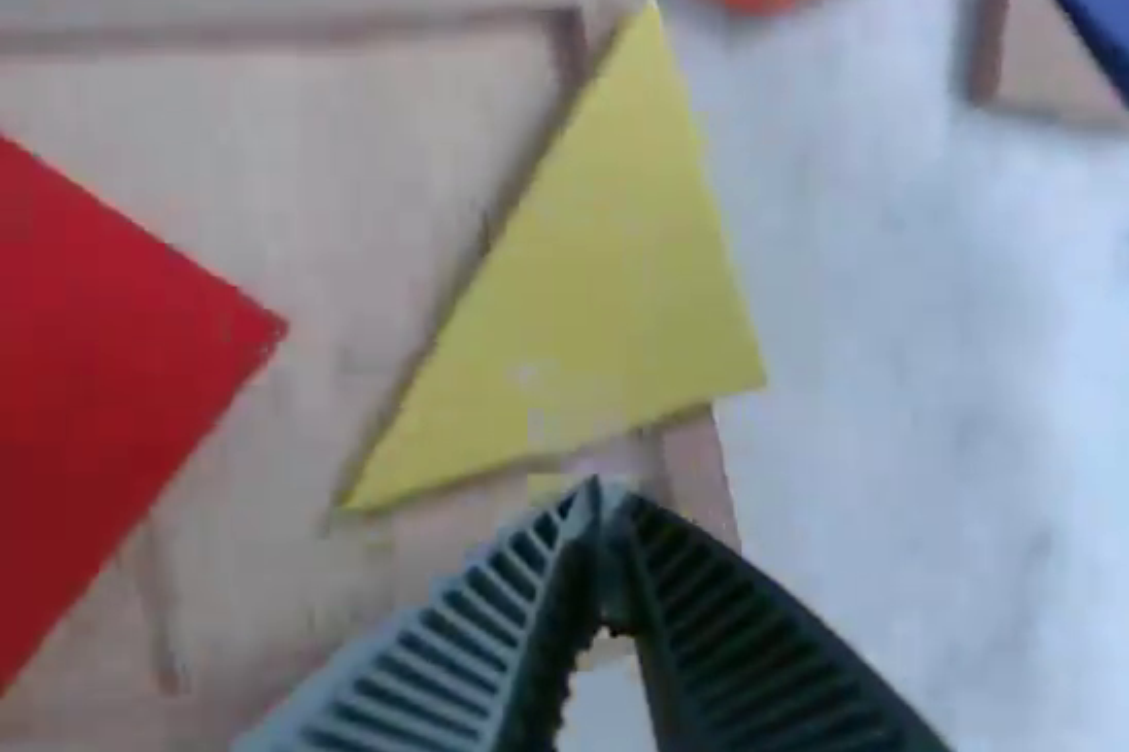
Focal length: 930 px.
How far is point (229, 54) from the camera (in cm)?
14.2
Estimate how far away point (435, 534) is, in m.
0.148
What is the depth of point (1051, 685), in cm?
17.7
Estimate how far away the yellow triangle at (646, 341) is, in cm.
15.1
